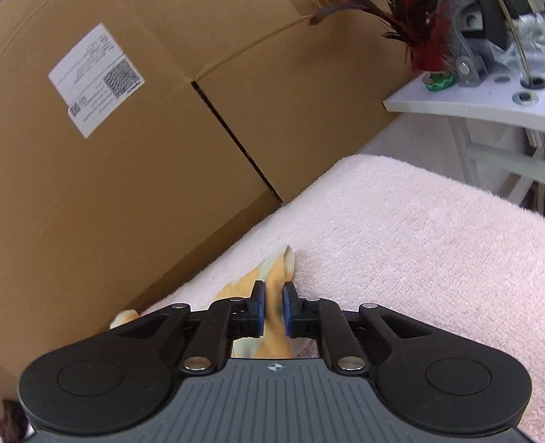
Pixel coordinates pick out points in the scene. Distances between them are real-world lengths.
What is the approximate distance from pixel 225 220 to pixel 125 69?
0.176 meters

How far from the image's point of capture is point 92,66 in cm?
16.3

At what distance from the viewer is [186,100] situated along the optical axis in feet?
0.683

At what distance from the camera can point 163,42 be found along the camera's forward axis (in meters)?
0.180

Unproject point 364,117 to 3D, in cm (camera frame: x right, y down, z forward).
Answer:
(10.5, -12.0, 27.5)

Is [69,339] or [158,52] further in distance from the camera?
[69,339]

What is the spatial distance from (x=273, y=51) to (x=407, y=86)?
0.569ft

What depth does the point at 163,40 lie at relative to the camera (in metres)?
0.179

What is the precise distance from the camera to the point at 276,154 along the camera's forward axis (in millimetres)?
254

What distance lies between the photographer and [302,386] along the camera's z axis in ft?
0.157

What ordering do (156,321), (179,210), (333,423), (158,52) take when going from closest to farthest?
(333,423), (156,321), (158,52), (179,210)

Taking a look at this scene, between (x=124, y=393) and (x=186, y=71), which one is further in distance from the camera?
(x=186, y=71)

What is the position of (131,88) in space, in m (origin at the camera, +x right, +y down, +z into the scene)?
(-0.122, -0.115, 0.185)

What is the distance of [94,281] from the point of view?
0.769 feet

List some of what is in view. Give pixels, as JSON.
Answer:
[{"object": "white side table", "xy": [450, 106]}]

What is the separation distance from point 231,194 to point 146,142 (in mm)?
96

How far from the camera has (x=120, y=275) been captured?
0.244m

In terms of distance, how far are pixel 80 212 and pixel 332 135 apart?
0.266 m
